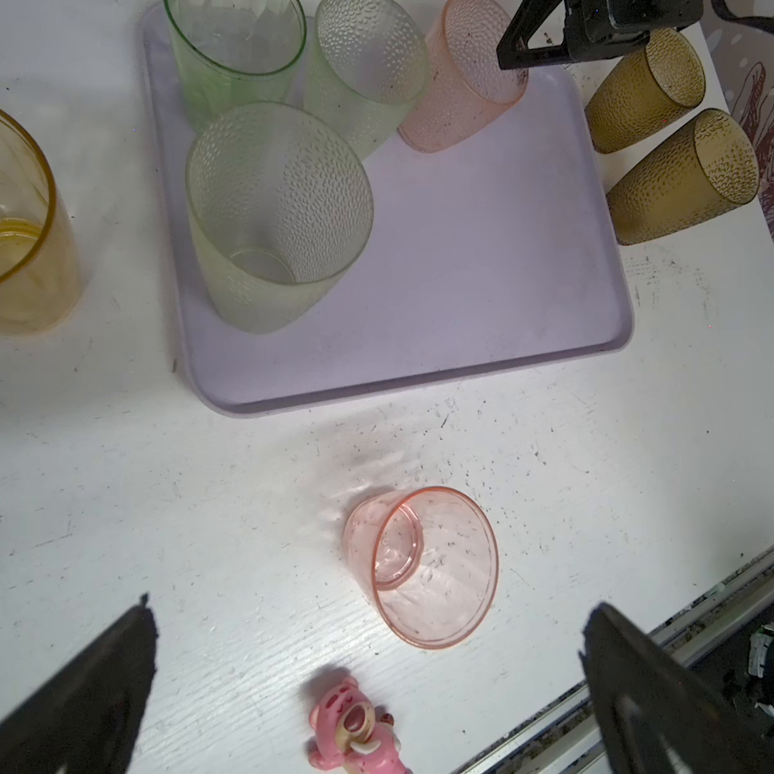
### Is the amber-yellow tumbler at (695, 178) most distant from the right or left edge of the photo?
Left.

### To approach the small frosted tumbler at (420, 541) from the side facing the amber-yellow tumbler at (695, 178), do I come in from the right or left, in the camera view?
Right.

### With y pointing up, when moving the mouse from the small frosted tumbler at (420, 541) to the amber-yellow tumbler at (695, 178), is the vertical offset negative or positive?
Positive.

